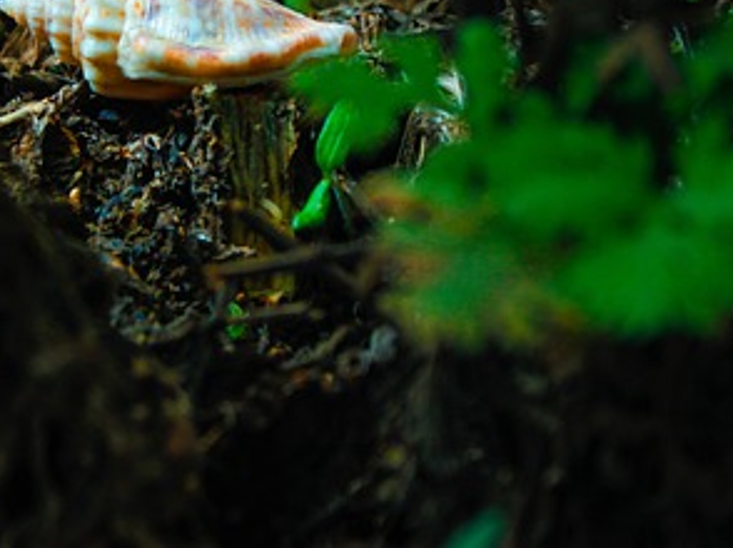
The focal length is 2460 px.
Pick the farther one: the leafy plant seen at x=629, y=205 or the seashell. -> the seashell
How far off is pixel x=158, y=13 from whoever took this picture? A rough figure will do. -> 487 millimetres
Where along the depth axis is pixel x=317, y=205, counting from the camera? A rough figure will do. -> 477 millimetres
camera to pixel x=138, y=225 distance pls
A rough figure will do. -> 484 millimetres
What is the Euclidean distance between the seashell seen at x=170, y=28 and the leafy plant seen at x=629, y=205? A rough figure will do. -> 161 millimetres
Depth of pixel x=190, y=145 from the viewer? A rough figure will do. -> 499 millimetres
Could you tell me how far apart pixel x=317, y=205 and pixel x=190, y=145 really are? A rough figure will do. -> 35 millimetres
